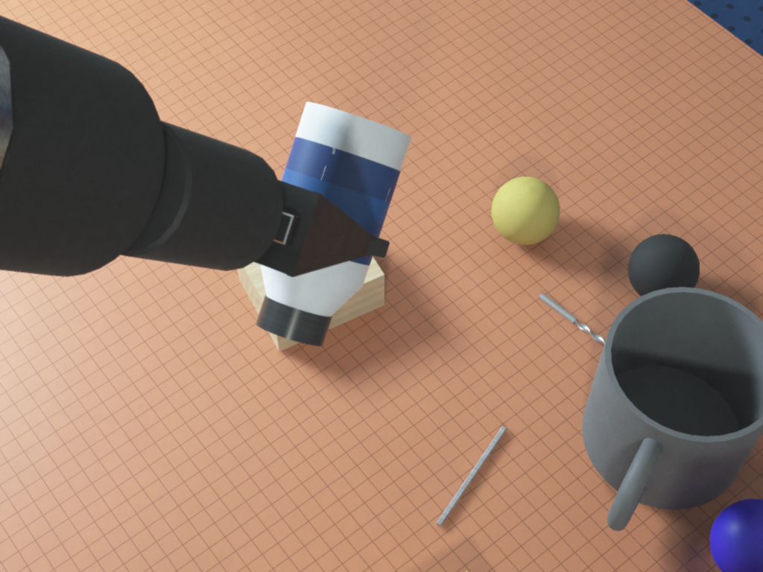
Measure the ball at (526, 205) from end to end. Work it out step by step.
Physical size ≈ 3.9 cm
Endpoints: (526, 176), (526, 244)
Size in pixels = 244 - 176 = 68 px
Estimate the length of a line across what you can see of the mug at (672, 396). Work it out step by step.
Physical size ≈ 11.4 cm
Endpoints: (672, 287), (672, 509)
Size in pixels = 509 - 287 = 222 px
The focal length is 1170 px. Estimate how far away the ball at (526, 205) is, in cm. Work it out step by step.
Depth = focal length · physical size / size in pixels = 1170 · 3.9 / 68 = 67.1 cm
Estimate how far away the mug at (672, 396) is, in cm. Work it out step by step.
Depth = focal length · physical size / size in pixels = 1170 · 11.4 / 222 = 60.1 cm
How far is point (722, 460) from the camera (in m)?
0.55
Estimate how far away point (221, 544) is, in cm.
58.8
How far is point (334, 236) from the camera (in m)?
0.41
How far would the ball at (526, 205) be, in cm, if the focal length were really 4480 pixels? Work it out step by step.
Depth = focal length · physical size / size in pixels = 4480 · 3.9 / 68 = 256.9 cm
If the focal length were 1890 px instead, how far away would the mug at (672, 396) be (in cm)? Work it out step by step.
Depth = focal length · physical size / size in pixels = 1890 · 11.4 / 222 = 97.1 cm
